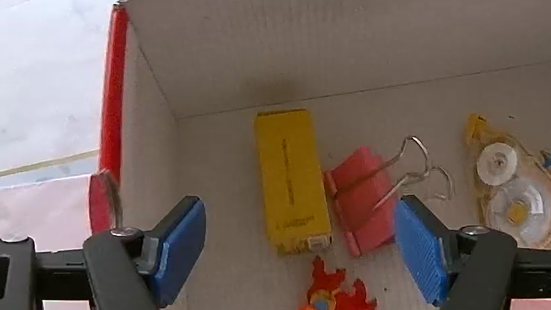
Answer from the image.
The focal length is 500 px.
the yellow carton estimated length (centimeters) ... 7.3
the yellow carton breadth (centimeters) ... 3.0
